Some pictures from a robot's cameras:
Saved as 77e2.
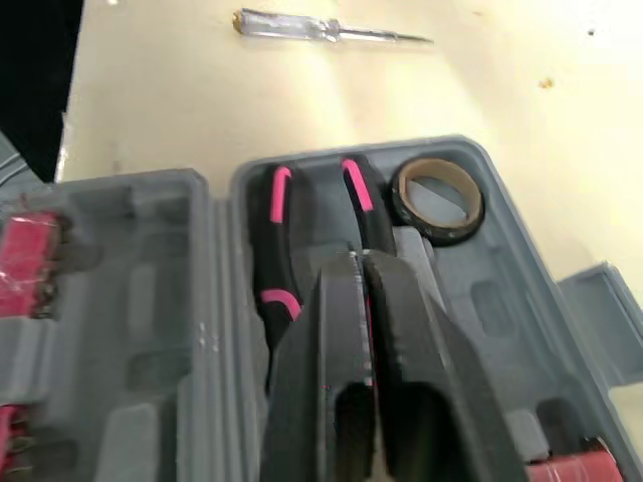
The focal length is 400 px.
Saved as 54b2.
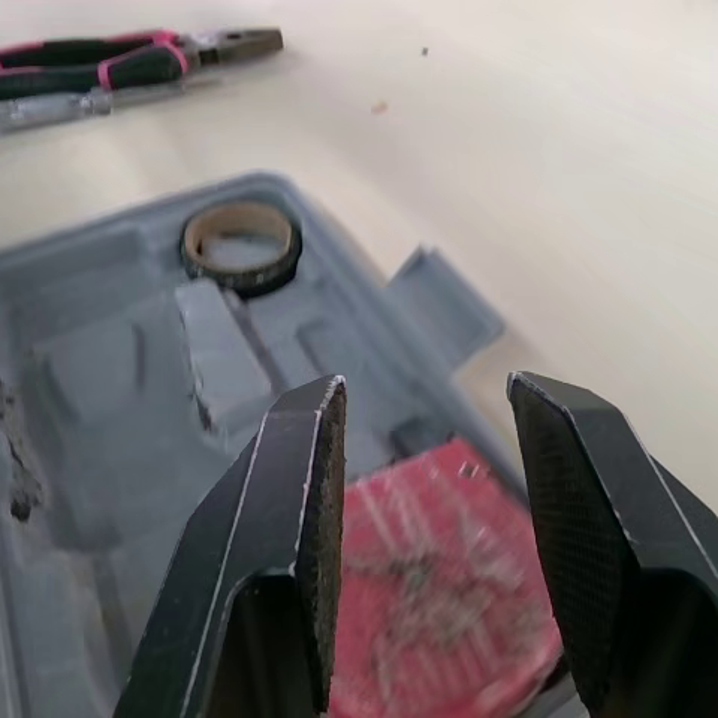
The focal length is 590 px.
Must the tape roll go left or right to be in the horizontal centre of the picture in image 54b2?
right
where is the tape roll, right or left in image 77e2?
right
